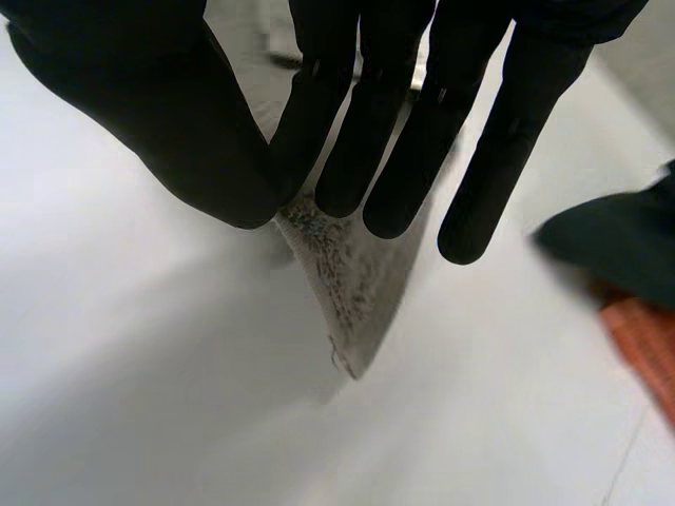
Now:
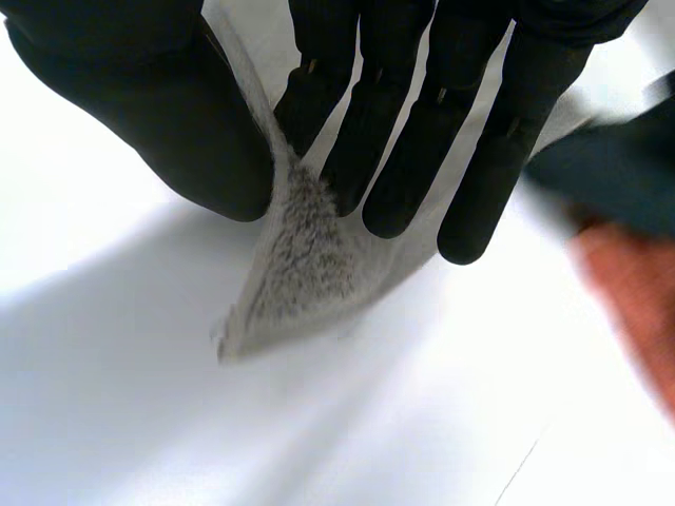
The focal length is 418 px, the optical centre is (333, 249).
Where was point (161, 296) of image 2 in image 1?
[229, 370]
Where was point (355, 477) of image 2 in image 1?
out of view
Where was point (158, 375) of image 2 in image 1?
[227, 451]
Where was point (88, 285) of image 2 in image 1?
[162, 360]
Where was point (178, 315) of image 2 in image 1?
[245, 389]
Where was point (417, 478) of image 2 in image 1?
out of view
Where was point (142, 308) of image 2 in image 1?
[212, 382]
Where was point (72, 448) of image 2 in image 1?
out of view
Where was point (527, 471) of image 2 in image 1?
out of view
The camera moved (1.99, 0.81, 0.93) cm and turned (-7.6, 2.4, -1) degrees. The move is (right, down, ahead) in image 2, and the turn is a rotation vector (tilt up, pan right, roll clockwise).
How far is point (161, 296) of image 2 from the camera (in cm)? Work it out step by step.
In image 1: (229, 370)
Lens distortion: small
Corrected for the turn = (229, 370) rotated by (7.6, -2.4, 1) degrees = (212, 311)
Disparity in x = 212 - 161 = 51 px
Pixels from centre = 212 - 333 = -121 px
Depth = (focal length × move right - pixels from centre × move ahead) / disparity = (418 × 1.99 - (-121) × 0.93) / 51 = (831.82 - (-112.53)) / 51 = 944.35 / 51 = 18.5 cm
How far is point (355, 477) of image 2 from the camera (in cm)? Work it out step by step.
In image 1: out of view, so can't triangulate
Estimated depth ≈ 20.4 cm
